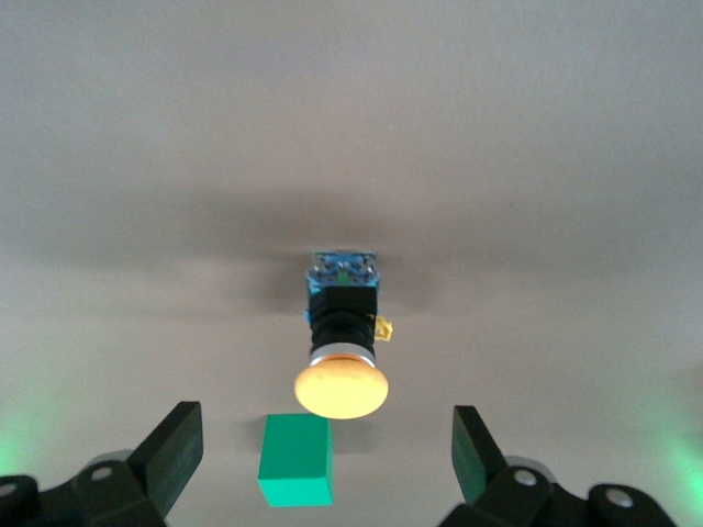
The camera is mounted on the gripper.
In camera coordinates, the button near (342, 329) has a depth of 0.187 m.
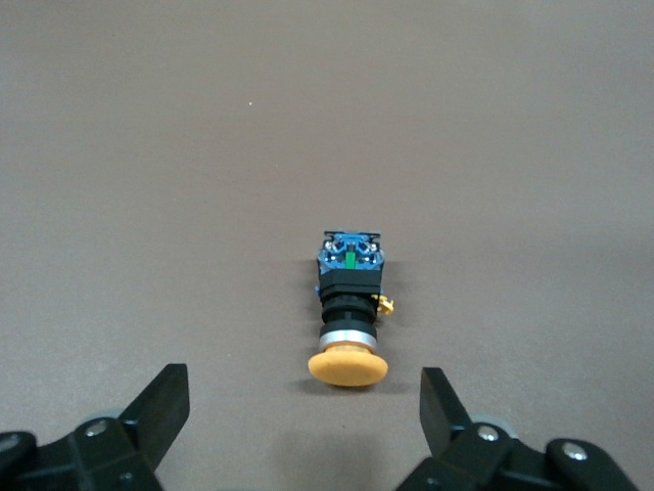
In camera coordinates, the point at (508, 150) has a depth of 0.293 m.
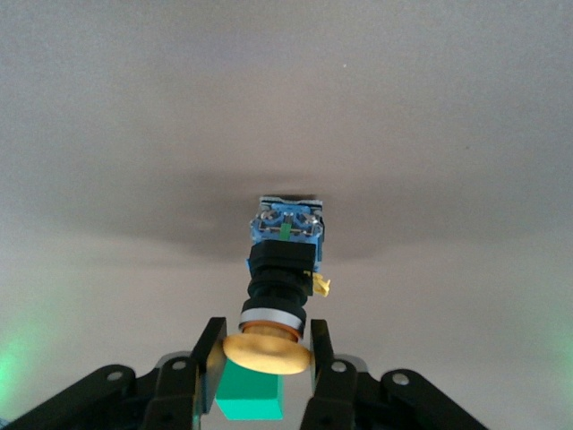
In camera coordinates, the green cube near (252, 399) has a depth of 0.259 m.
